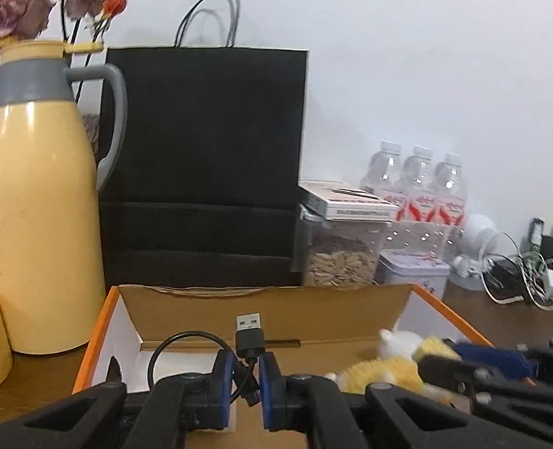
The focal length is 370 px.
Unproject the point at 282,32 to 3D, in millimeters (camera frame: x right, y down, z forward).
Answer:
(15, -295, 509)

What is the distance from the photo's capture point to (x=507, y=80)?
582mm

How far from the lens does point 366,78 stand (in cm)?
54.6

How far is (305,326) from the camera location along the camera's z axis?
0.379 metres

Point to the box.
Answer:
(263,307)

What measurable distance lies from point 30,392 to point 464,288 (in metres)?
0.653

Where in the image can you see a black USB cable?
(246, 359)

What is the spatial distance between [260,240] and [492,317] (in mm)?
376

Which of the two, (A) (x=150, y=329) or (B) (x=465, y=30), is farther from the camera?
(B) (x=465, y=30)

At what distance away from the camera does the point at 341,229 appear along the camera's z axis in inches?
17.74

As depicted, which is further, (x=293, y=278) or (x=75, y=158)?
(x=293, y=278)

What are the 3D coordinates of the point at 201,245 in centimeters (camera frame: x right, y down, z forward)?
(-9.4, 2.6, 45.6)

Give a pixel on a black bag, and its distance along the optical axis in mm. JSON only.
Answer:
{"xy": [205, 162], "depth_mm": 436}

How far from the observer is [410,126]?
0.577 meters

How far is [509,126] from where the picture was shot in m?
0.606

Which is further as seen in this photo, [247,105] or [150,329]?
[247,105]

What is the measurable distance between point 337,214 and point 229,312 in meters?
0.165

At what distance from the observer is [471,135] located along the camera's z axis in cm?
59.7

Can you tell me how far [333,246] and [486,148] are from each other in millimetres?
397

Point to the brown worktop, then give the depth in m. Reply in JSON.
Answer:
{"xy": [510, 317], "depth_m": 0.491}

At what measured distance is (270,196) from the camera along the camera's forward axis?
0.451 meters
